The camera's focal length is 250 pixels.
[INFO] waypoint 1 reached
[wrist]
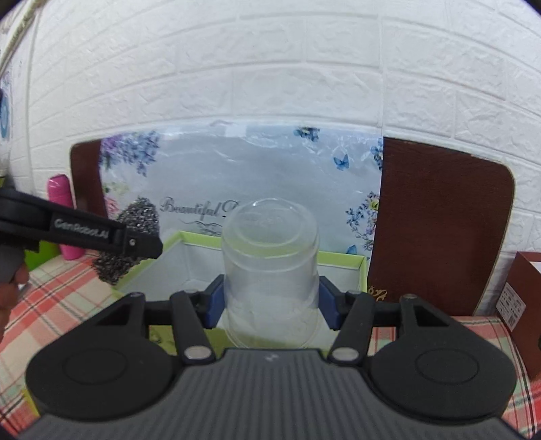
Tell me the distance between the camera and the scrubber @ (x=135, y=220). 19.2 cm from the camera.
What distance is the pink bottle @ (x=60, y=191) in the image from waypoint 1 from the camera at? 40.8 cm.
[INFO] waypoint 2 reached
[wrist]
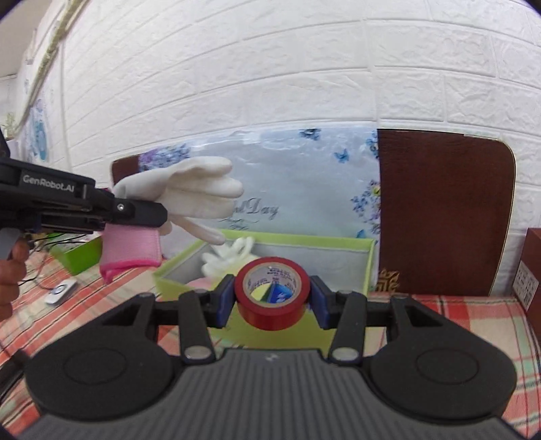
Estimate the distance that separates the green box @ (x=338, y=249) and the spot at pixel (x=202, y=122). ~32.1 cm
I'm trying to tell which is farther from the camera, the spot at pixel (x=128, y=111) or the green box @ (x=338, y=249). The spot at pixel (x=128, y=111) is further away.
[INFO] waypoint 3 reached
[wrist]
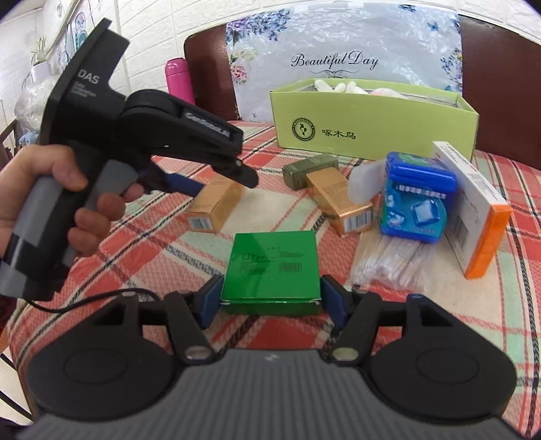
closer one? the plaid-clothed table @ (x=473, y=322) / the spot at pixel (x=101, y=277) The plaid-clothed table @ (x=473, y=322), by the look of it.
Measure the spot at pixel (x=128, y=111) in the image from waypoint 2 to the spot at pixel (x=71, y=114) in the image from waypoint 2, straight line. I'd say 41.8 cm.
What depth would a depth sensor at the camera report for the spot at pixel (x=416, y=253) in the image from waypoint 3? It's roughly 16.5 cm from the lens.
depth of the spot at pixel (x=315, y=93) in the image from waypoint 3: Depth: 28.9 cm.
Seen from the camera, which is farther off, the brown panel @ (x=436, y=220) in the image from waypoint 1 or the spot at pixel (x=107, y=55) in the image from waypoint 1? I think the spot at pixel (x=107, y=55) in the image from waypoint 1.
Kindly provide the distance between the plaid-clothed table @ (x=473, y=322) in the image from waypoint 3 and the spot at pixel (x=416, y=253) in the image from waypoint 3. Approximately 7.1 cm.
